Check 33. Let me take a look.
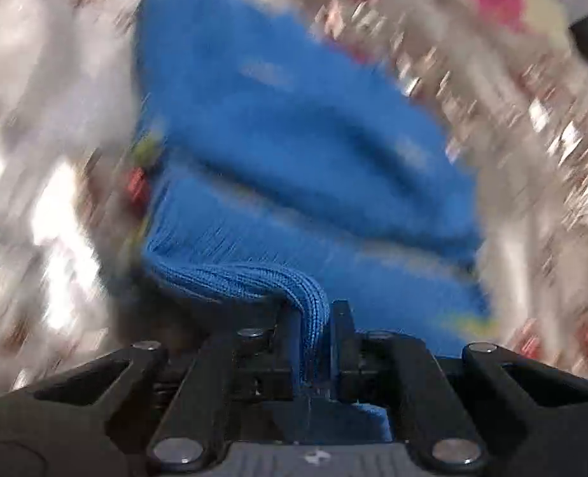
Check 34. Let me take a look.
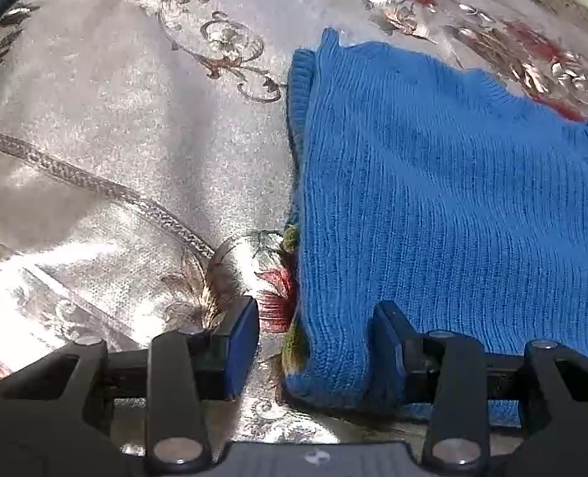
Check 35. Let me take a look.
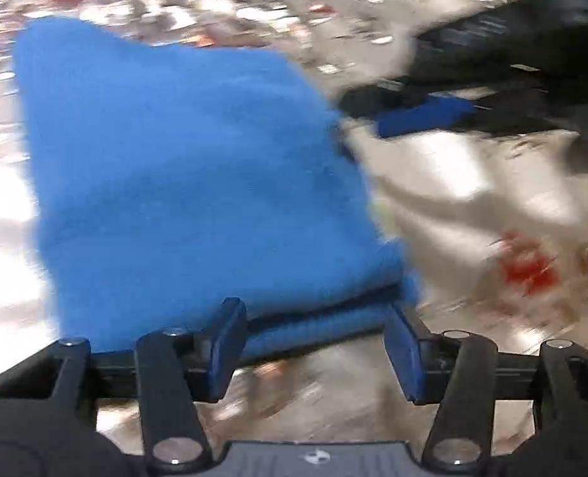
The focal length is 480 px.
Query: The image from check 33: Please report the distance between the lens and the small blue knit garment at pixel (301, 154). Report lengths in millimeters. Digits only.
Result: 313
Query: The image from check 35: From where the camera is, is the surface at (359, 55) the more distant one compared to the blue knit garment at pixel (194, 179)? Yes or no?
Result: Yes.
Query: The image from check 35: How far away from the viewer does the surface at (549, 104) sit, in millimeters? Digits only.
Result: 174
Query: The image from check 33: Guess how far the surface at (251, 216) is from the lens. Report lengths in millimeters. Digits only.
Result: 235
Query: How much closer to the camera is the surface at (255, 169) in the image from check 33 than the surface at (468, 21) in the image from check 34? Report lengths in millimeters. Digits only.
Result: 132
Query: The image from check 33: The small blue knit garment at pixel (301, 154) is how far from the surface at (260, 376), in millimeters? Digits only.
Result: 232
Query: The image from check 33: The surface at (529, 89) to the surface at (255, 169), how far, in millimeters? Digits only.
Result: 938
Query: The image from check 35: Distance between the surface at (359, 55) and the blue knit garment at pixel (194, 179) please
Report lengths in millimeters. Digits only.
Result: 266
